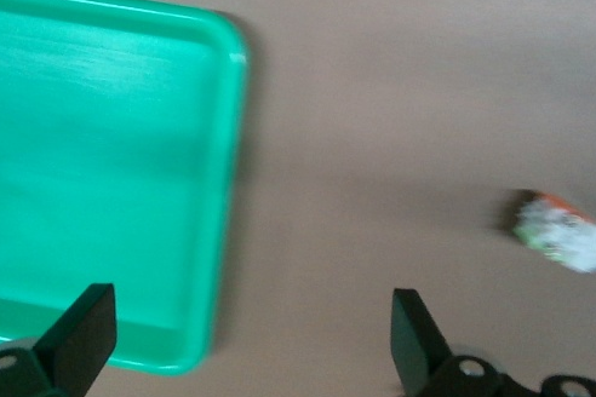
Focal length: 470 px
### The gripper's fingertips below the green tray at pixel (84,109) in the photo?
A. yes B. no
A

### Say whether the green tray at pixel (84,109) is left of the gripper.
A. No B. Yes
B

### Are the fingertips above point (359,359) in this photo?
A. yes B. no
A

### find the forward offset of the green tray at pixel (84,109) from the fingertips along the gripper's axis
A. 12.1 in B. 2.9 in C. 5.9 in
C

